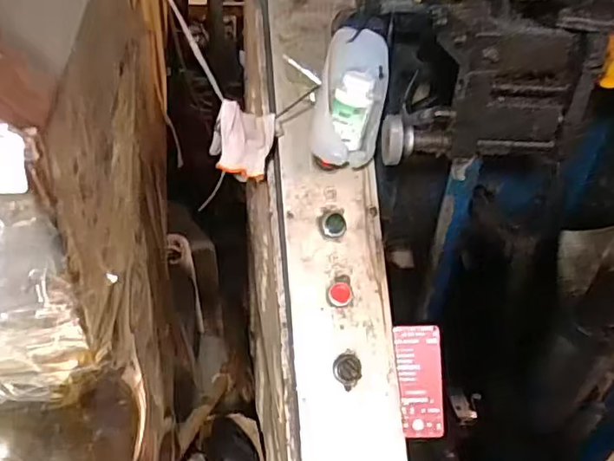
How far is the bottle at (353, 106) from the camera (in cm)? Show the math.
Edges: (364, 28), (336, 167)
Physical size ≈ 17.2 cm
Apparent size = √((364 − 336)² + (167 − 28)²) = 142 px
Focal length ≈ 590 px
Depth = focal length × physical size ÷ apparent size = 590 × 17.2 ÷ 142 = 71.5 cm
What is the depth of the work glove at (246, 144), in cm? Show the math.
Edges: (236, 101), (218, 169)
Physical size ≈ 8.6 cm
Apparent size = √((236 − 218)² + (169 − 101)²) = 70 px
Depth = focal length × physical size ÷ apparent size = 590 × 8.6 ÷ 70 = 72.5 cm
